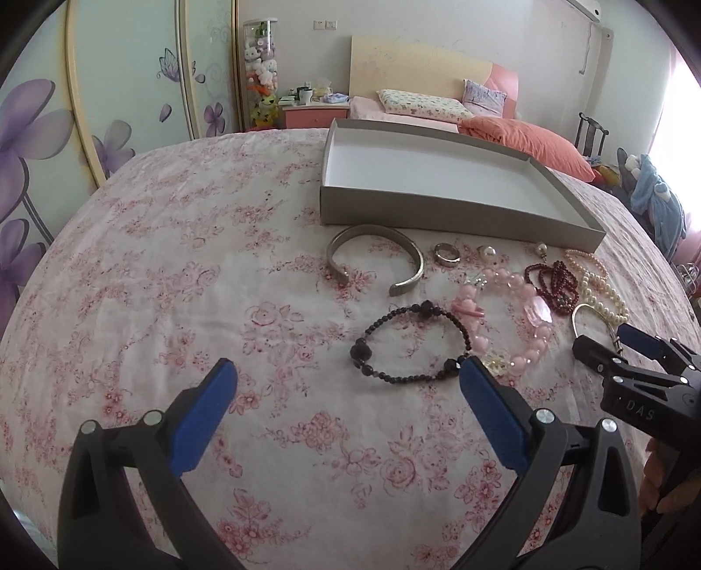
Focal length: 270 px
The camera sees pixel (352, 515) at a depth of 8.9 cm.
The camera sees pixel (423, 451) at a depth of 11.1 cm.
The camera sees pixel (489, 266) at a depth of 19.8 cm.
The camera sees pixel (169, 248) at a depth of 19.0 cm.
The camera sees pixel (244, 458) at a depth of 10.3 cm.
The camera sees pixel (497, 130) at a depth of 98.1 cm.
